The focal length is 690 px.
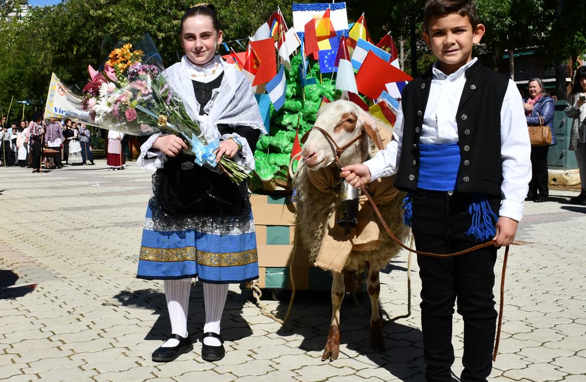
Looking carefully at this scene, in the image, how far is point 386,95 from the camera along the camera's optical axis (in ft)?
17.0

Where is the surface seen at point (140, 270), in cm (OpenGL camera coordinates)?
(-96, -50, -436)

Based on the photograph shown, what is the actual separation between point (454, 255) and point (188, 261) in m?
1.76

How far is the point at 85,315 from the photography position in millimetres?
5450

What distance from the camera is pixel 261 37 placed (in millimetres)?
5251

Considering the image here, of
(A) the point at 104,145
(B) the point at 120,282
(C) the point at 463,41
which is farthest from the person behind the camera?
(A) the point at 104,145

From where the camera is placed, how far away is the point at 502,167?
10.8ft

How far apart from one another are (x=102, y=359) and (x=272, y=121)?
7.02ft

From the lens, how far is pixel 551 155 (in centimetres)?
1433

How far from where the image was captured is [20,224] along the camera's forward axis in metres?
10.9

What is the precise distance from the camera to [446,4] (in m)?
3.27

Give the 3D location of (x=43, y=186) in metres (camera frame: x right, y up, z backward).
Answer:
(-6.58, 0.12, -18.44)

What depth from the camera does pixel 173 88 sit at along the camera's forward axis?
4.13 m

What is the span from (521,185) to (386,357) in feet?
5.41

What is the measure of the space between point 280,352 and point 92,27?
33.5 metres

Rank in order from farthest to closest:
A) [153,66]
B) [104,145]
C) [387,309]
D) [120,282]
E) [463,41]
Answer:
[104,145] → [120,282] → [387,309] → [153,66] → [463,41]

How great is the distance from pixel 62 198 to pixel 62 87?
36.3 ft

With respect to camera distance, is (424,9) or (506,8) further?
(506,8)

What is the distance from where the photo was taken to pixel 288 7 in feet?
98.9

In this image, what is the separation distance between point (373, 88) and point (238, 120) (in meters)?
1.03

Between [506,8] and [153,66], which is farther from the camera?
[506,8]

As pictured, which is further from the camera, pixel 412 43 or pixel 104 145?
pixel 104 145

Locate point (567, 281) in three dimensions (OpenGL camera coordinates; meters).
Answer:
(2.55, -0.84, -6.29)
